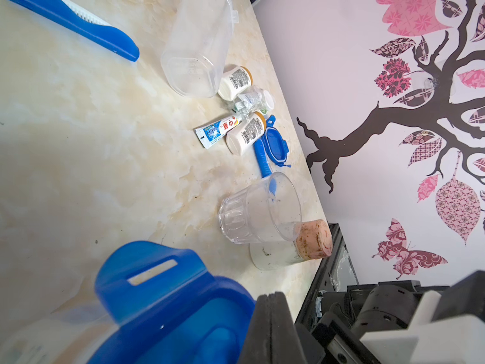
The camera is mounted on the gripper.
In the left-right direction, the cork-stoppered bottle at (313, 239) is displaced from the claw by 59 mm right.
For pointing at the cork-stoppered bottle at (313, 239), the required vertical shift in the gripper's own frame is down.
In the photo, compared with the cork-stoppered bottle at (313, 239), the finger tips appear lower.
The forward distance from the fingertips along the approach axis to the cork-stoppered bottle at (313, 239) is 161 mm.
